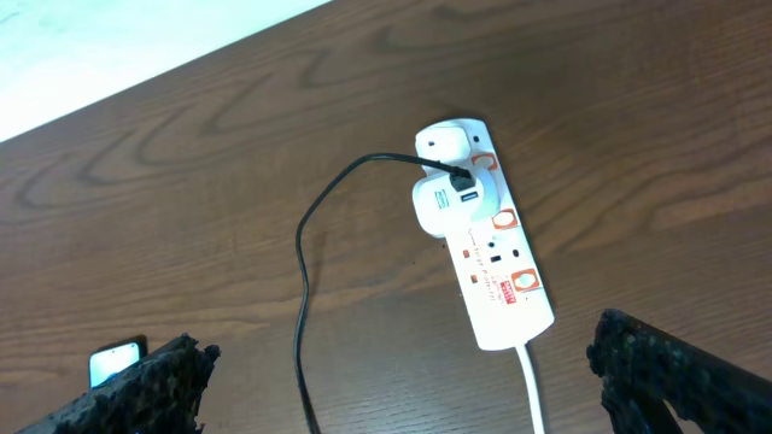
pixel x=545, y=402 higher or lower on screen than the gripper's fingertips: lower
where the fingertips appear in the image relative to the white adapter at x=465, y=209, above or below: below
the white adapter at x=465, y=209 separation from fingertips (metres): 0.23
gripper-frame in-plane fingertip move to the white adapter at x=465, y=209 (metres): right by 0.07 and down by 0.06
